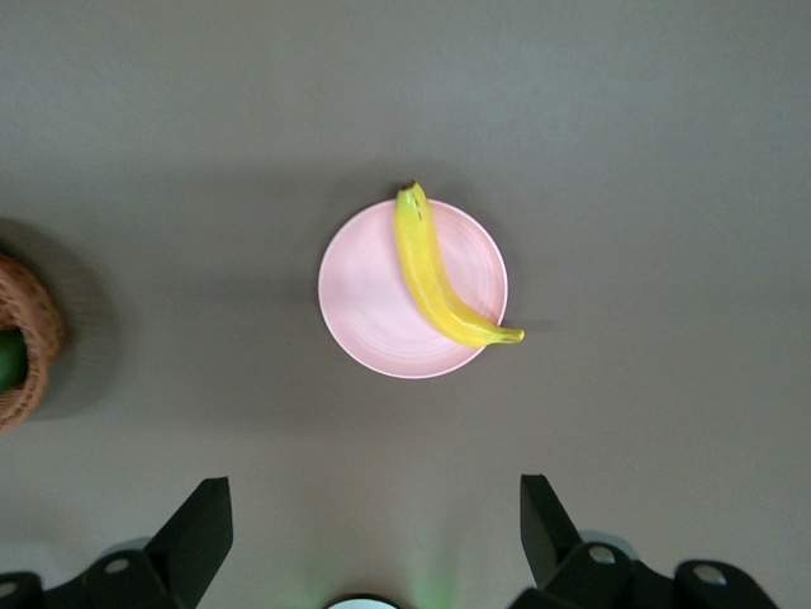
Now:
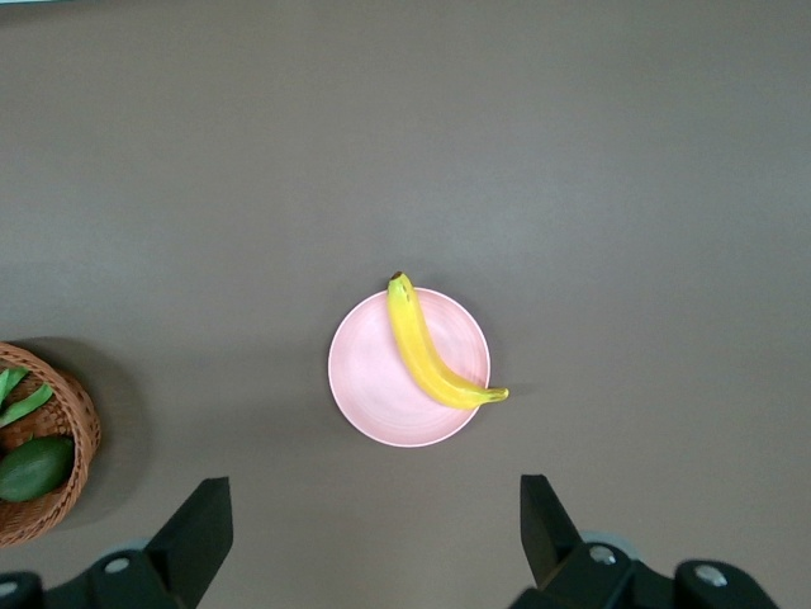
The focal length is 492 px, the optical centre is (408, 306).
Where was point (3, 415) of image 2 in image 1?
out of view
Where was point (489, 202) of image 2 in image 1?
[536, 96]
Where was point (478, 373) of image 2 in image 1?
[491, 305]
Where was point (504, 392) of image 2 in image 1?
[519, 335]
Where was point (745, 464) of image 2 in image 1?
[764, 427]
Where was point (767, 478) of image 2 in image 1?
[783, 443]
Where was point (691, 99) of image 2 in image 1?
out of view
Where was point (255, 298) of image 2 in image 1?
[234, 192]
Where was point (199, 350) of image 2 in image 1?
[169, 248]
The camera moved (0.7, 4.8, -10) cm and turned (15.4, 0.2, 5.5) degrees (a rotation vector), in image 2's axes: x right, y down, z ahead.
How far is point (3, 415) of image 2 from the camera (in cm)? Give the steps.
In image 1: out of view, so can't triangulate
Depth ≈ 59.1 cm
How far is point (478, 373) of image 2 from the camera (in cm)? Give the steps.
In image 1: (491, 305)
Lens distortion: small
Corrected for the turn = (491, 305) rotated by (-15.4, -0.2, -5.5) degrees = (498, 432)
Shift in y = 432 - 373 = 59 px
Pixels from centre = 432 - 306 = 126 px
Depth = (focal length × move down - pixels from centre × move ahead) / shift = (492 × 4.8 - 126 × (-10)) / 59 = (2361.6 - (-1260)) / 59 = 3621.6 / 59 = 61.4 cm
